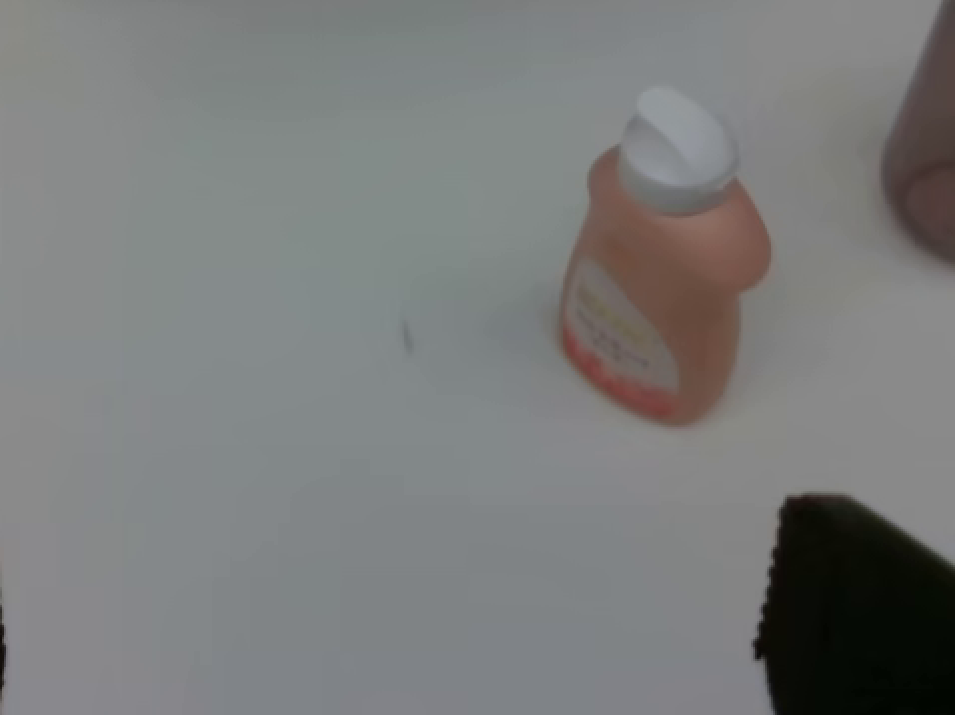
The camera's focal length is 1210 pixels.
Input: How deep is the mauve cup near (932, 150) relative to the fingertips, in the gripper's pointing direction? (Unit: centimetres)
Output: 24.8 centimetres in the pointing direction.
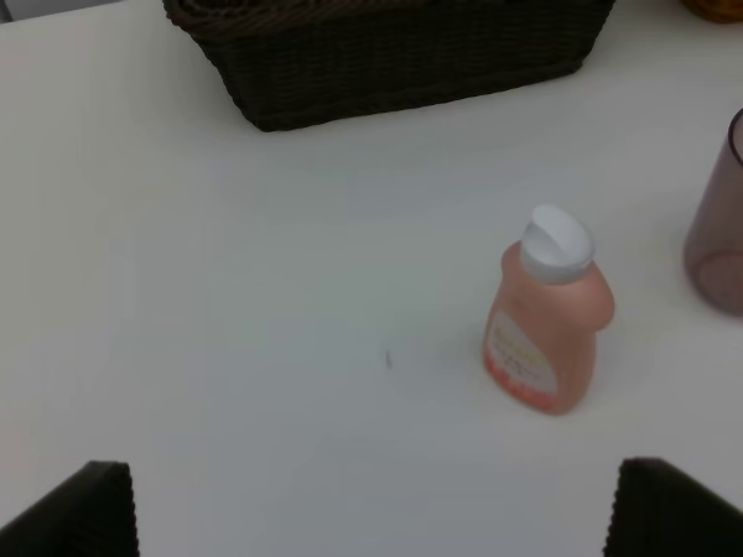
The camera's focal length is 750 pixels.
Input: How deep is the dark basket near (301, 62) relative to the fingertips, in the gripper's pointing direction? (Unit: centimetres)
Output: 36.0 centimetres in the pointing direction.
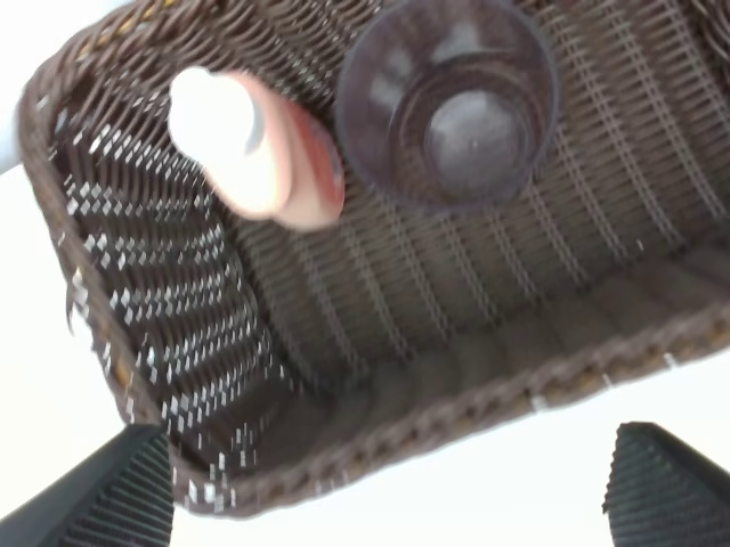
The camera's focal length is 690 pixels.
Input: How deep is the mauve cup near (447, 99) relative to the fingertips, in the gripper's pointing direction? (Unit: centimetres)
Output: 22.5 centimetres in the pointing direction.
